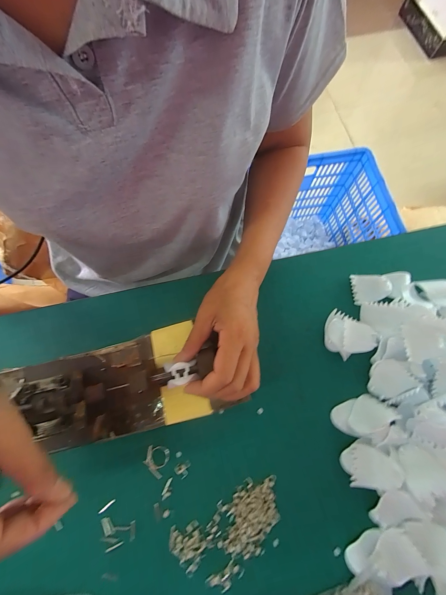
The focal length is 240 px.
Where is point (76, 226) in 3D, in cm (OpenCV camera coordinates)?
(-12.9, -6.2, 21.2)

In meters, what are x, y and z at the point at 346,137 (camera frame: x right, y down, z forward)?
(0.661, -0.855, 1.288)

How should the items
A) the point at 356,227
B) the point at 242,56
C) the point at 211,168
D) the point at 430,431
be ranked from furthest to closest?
1. the point at 356,227
2. the point at 430,431
3. the point at 211,168
4. the point at 242,56

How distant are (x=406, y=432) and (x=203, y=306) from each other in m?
0.26

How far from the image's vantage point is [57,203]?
189 millimetres

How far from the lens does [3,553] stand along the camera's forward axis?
0.491 ft

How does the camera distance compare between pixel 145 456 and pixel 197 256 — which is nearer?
pixel 145 456

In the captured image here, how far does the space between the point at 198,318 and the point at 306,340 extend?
0.468 feet

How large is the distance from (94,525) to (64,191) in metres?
0.32

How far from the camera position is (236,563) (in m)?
0.24

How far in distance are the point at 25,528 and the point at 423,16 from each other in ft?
7.52

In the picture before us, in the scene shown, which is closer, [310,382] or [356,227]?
[310,382]

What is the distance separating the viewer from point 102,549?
0.24 m

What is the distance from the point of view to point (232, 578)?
0.773ft

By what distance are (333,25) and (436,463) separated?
444 millimetres

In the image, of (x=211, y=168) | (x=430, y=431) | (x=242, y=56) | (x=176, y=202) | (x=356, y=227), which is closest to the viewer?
(x=242, y=56)

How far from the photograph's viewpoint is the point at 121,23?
119 mm

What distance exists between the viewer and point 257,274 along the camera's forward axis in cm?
28.4

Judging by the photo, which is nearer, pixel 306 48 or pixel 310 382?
pixel 306 48

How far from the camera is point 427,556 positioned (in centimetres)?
22.9

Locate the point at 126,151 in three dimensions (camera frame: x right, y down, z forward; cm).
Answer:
(-7.1, -10.8, 17.8)

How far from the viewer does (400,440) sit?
0.26m

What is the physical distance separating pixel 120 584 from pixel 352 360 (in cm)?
32.7
